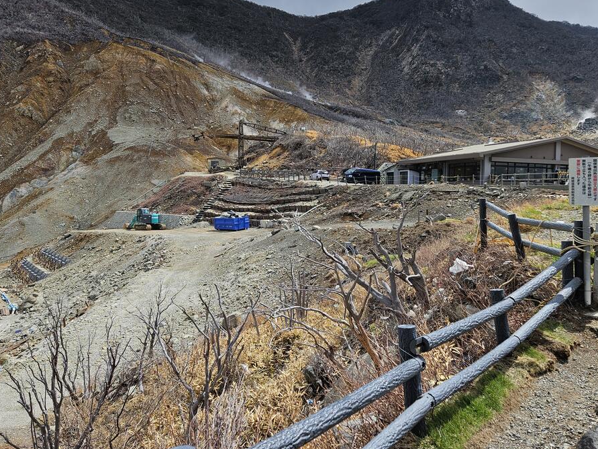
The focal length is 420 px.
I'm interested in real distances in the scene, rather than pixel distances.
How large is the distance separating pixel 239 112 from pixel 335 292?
60.4 m

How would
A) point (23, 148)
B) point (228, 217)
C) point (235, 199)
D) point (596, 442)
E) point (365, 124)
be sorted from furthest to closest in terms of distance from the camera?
point (365, 124), point (23, 148), point (235, 199), point (228, 217), point (596, 442)

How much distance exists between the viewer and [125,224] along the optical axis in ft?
113

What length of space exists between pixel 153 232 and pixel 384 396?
88.7 feet

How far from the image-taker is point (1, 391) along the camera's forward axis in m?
11.1

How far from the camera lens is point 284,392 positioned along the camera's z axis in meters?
5.27

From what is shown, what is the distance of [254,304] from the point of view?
5439mm

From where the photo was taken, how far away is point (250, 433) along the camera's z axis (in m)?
4.70

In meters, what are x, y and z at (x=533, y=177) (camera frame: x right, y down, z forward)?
(16.12, -3.21, 28.26)

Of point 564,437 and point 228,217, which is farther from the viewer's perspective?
point 228,217

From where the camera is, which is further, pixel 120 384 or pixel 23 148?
pixel 23 148

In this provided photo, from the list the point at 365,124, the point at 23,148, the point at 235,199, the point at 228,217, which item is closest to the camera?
the point at 228,217

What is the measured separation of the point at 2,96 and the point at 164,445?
6425 cm

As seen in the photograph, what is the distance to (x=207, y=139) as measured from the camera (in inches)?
2141

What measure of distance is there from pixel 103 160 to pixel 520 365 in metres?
46.5

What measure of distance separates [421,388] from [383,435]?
0.67 m

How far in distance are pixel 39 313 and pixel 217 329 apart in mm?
17226

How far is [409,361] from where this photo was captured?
3.26m

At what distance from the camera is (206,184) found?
38507mm

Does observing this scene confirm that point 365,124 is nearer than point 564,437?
No

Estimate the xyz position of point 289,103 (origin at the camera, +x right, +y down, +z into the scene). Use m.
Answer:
(-1.45, -19.38, 66.68)

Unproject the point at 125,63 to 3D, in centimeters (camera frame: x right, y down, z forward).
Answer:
(-2508, -2331, 6106)

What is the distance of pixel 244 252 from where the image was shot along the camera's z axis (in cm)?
1894
